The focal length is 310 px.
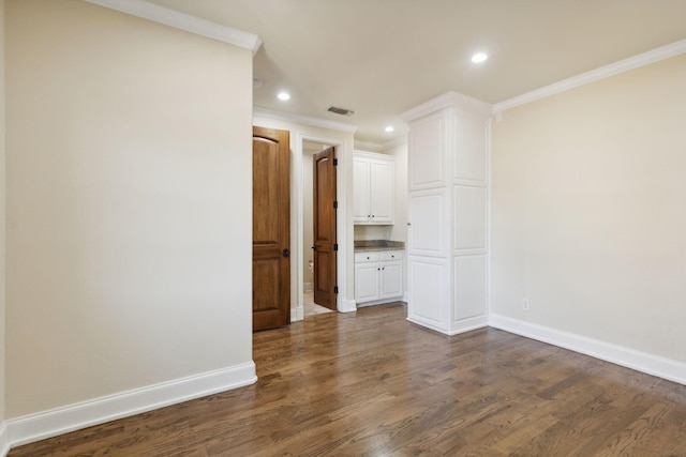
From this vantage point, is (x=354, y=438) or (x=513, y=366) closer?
(x=354, y=438)

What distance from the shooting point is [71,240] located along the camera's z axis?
1876 millimetres

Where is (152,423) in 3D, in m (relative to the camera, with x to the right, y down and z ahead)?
(-1.20, 1.23, 1.94)

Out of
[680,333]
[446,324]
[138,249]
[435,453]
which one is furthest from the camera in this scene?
[446,324]

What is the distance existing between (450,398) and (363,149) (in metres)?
4.31

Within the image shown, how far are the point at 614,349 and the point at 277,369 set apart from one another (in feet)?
10.1

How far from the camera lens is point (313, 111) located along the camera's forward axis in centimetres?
401

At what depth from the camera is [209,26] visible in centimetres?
225

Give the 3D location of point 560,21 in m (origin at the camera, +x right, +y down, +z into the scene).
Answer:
(1.55, -1.48, 2.20)

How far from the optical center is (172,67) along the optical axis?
2.17m

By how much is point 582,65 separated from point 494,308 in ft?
8.94

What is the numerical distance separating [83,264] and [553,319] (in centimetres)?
417

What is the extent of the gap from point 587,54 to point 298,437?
368 cm

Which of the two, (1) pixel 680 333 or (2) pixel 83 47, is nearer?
(2) pixel 83 47

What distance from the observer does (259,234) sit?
12.0 ft

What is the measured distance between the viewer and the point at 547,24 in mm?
2221

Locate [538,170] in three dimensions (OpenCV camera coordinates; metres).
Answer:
(2.17, -0.64, 3.40)

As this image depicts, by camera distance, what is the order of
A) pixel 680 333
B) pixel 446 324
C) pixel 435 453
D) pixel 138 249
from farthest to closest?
pixel 446 324 → pixel 680 333 → pixel 138 249 → pixel 435 453

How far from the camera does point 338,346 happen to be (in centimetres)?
321

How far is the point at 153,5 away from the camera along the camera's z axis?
204 centimetres

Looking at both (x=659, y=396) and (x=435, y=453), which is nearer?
(x=435, y=453)

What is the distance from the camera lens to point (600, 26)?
7.34 feet

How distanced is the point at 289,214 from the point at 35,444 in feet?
9.45
